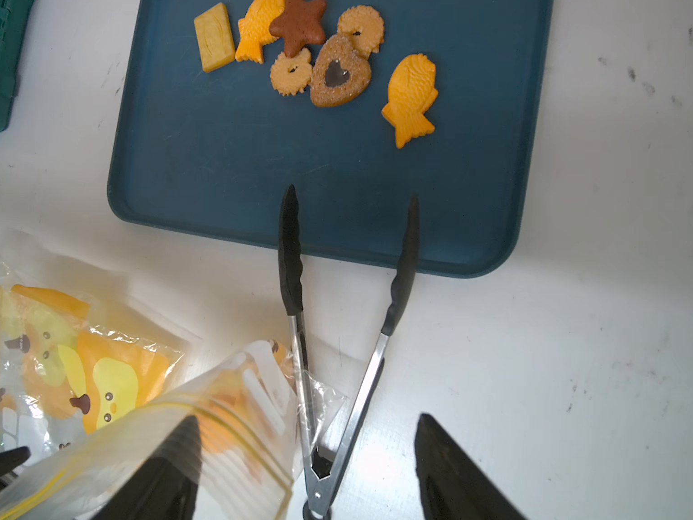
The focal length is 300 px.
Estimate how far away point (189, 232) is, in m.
0.29
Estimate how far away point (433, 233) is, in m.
0.23
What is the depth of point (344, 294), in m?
0.25
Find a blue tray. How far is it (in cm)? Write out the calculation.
Pixel: (237, 159)
Endpoints: (125, 80), (533, 140)
Apparent size = √((533 − 125)² + (140 − 80)²) = 412 px
Physical size ≈ 38.8 cm
Depth = focal length × physical size ÷ apparent size = 300 × 38.8 ÷ 412 = 28.3 cm
